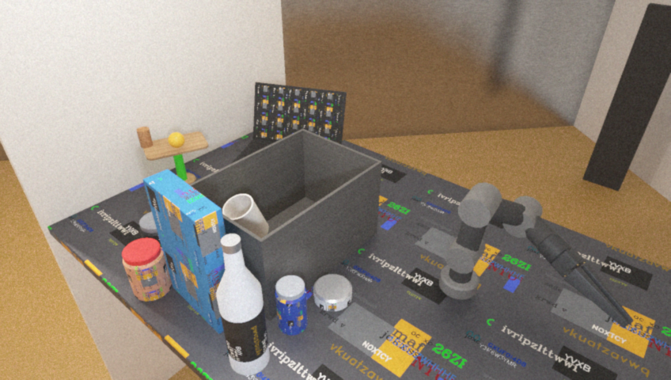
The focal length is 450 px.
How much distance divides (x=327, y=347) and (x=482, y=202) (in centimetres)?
41.5

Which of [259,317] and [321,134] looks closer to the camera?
[259,317]

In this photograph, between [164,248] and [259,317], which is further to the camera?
[164,248]

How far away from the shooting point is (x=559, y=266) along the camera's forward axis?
90.4 centimetres

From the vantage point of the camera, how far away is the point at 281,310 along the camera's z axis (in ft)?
2.894

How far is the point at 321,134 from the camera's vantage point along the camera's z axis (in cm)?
152.9

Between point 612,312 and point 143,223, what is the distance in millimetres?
1002

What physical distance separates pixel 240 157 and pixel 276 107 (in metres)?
0.215

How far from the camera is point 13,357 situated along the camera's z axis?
1.891m

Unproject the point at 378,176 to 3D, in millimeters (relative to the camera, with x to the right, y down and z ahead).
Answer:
(103, -31, 1082)

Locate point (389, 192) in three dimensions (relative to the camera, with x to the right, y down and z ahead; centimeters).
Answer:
(16.2, 0.8, 134.6)

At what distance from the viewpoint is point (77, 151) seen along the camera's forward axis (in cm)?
119.4

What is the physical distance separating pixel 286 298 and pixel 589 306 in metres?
0.665

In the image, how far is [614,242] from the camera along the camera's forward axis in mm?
2515

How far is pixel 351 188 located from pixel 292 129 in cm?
61.0

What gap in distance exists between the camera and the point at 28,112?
3.518 ft

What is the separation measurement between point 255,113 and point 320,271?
2.432 ft

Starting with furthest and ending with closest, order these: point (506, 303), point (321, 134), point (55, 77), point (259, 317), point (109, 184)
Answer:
point (321, 134) → point (109, 184) → point (55, 77) → point (506, 303) → point (259, 317)

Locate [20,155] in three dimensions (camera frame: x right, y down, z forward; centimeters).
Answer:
(-76.3, -8.3, 109.2)

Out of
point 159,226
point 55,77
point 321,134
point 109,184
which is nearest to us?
point 159,226

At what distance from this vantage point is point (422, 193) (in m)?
1.344

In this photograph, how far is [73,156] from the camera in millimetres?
1191

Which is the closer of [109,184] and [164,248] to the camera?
[164,248]
